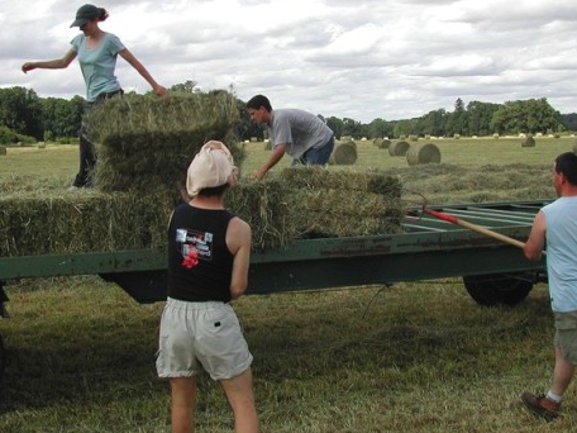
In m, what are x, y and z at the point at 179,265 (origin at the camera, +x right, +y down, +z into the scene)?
(-0.49, 0.22, 4.20)

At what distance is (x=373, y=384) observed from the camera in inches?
241

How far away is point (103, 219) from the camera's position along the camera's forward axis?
5.68 metres

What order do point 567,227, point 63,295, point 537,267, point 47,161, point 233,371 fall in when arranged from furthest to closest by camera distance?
1. point 47,161
2. point 63,295
3. point 537,267
4. point 567,227
5. point 233,371

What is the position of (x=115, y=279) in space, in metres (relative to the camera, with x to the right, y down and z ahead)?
(-1.08, 0.39, 5.92)

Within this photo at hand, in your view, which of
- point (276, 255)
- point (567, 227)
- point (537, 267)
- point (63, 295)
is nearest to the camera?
point (567, 227)

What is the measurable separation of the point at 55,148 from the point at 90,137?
167 ft

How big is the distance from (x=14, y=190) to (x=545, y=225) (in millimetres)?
3554

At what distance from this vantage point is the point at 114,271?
5.65 metres

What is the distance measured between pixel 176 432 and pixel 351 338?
3.36 m

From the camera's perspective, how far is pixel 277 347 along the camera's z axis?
729cm

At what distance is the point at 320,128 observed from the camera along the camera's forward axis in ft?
27.3

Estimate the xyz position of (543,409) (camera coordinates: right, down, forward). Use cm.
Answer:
(141, 106, 526)

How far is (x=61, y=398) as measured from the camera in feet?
19.5

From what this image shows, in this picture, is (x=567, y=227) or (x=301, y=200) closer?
(x=567, y=227)

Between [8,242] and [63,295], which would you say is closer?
[8,242]

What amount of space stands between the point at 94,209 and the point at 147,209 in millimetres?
325

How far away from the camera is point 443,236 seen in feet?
21.4

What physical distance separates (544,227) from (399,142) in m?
34.3

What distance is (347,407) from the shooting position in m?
5.60

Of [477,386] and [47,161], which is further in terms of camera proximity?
[47,161]

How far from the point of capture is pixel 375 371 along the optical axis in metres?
6.47

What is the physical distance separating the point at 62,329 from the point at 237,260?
13.9 feet
